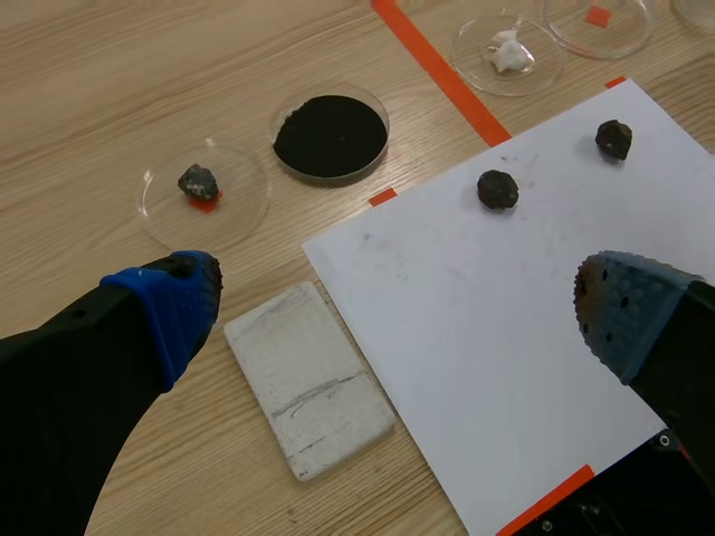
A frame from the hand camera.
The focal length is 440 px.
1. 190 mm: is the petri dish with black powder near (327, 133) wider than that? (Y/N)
N
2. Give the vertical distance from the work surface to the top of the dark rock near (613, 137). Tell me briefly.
Its top is 21 mm up.
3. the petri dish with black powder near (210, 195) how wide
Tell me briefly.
It measures about 90 mm.
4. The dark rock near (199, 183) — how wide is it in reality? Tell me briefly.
26 mm, roughly.
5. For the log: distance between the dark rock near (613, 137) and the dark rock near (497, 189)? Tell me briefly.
98 mm or so.
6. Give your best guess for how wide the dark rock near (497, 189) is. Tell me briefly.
About 25 mm.
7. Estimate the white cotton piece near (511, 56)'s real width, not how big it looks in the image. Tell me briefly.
About 26 mm.
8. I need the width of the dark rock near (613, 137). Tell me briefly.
Probably around 23 mm.
